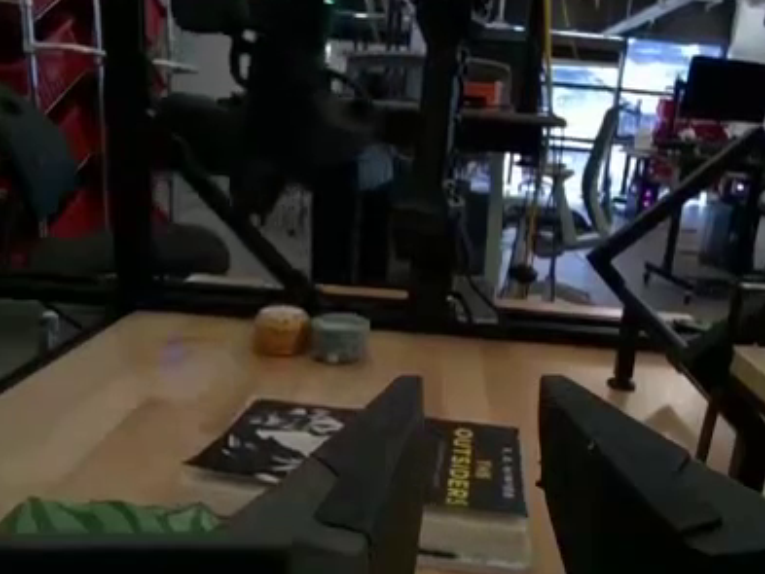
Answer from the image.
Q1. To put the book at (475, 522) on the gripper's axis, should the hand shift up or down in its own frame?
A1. The gripper should go down.

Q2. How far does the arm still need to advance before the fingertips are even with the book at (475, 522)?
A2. The book at (475, 522): 0.203 m.

